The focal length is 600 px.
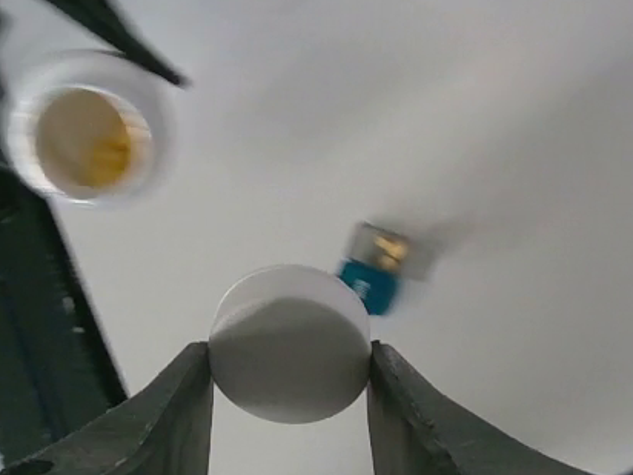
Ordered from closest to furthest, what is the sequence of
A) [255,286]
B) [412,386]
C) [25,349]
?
[412,386] → [255,286] → [25,349]

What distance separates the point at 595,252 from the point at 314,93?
23.3cm

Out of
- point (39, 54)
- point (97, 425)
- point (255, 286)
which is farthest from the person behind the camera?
point (39, 54)

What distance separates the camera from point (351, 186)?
447 mm

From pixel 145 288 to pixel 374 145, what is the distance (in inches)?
8.48

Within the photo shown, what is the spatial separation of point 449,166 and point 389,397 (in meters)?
0.328

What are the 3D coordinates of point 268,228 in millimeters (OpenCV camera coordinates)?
(-37, -6, 462)

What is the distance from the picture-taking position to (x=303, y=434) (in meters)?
0.419

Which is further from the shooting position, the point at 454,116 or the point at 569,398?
the point at 454,116

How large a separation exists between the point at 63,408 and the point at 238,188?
0.235m

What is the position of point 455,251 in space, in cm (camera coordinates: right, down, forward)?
(9.4, 1.0, 41.3)

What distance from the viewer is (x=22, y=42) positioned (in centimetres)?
58.9

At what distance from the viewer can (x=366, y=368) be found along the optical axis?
139 mm

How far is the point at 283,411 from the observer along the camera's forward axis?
144 millimetres

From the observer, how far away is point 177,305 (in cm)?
47.3

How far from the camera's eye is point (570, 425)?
36.8 cm

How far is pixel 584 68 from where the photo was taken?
0.412m

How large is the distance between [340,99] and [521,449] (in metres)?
0.405

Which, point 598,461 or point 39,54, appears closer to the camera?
point 598,461

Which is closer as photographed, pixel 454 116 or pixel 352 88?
pixel 454 116

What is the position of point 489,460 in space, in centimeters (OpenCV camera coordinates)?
(2.2, 2.9, 7.6)

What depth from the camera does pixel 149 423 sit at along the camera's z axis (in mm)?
90

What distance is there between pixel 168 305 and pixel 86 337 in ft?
0.268
